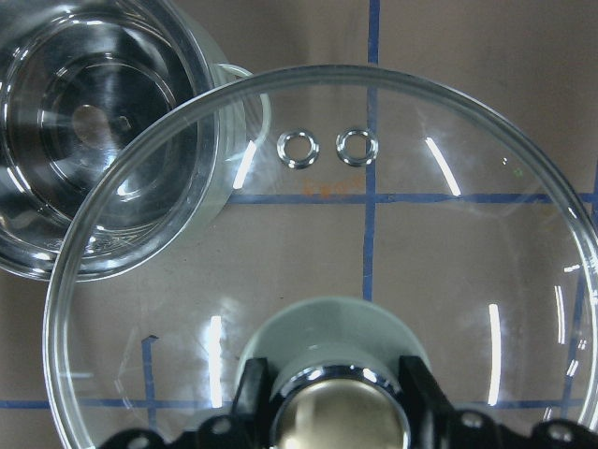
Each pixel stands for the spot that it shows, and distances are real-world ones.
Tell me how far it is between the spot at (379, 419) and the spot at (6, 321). 50.5 centimetres
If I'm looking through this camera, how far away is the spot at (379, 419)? 12.4 centimetres
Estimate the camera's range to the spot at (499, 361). 48.1 centimetres
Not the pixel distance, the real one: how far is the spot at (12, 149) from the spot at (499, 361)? 53.5 centimetres
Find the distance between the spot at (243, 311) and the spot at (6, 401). 30.2 centimetres
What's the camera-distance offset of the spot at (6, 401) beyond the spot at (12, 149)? 11.1 centimetres
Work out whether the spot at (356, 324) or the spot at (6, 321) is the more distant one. the spot at (6, 321)
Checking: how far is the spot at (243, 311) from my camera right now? 47.6 centimetres
